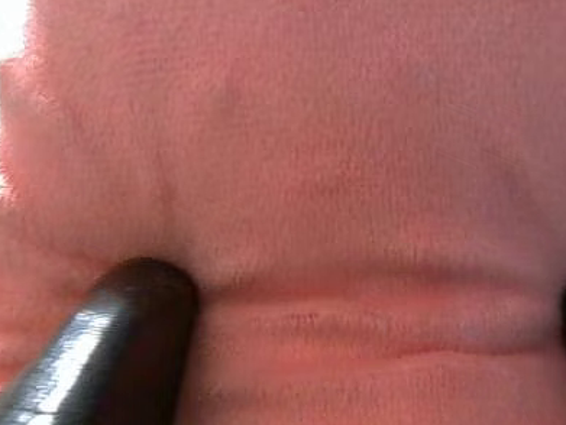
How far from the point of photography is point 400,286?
8.4 centimetres

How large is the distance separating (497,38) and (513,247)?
3.0 centimetres

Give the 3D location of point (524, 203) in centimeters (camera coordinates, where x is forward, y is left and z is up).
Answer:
(8.3, -3.5, 0.1)

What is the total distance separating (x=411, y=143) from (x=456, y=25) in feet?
0.054

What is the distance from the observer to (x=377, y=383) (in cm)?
8.1

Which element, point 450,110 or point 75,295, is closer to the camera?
point 450,110

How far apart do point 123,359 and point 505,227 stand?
0.056m

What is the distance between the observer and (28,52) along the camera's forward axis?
0.313ft

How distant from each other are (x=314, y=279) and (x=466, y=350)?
25mm

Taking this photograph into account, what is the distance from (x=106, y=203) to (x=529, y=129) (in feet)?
0.210

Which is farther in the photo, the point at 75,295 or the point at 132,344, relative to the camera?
the point at 75,295

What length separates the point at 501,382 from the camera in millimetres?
82

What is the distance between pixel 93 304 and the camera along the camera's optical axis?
8.5cm

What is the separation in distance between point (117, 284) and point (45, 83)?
0.106 ft

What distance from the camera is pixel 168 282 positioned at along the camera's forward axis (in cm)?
9.2

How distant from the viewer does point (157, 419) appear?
8.3 cm

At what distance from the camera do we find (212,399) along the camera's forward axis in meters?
0.088

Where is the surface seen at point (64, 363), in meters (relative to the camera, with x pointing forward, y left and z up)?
(0.072, 0.026, -0.018)

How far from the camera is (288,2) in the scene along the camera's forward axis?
0.264ft

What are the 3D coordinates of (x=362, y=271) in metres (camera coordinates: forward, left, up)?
(0.085, -0.012, -0.009)
